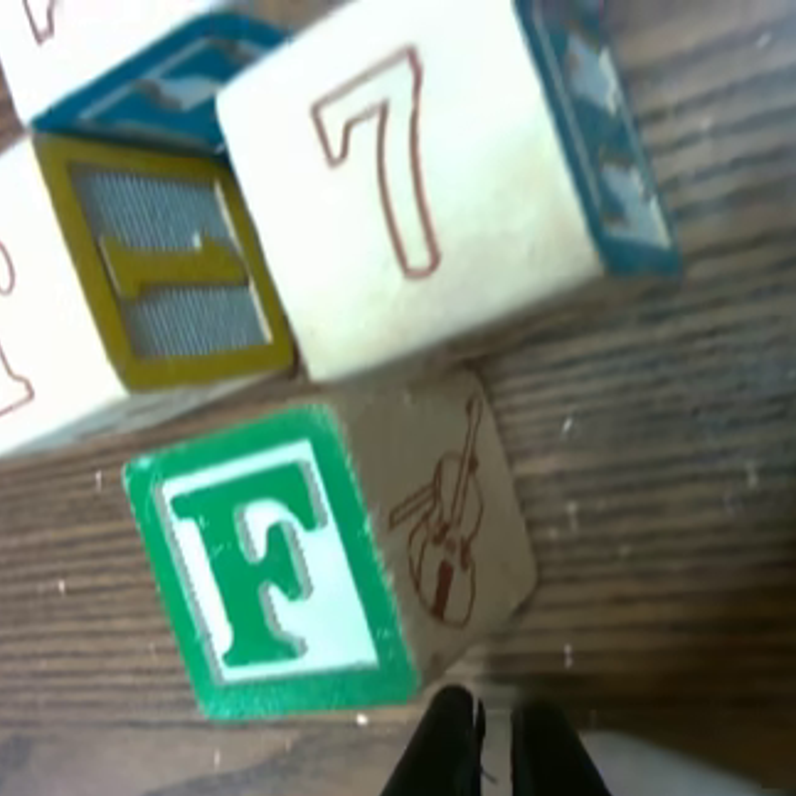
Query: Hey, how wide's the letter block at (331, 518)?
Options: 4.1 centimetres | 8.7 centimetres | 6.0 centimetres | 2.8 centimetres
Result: 4.1 centimetres
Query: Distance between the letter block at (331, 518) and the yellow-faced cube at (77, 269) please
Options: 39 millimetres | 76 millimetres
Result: 39 millimetres
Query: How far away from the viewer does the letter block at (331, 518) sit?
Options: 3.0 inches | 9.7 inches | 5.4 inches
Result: 3.0 inches
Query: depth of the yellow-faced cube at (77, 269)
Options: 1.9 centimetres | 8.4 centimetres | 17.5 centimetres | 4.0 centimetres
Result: 8.4 centimetres
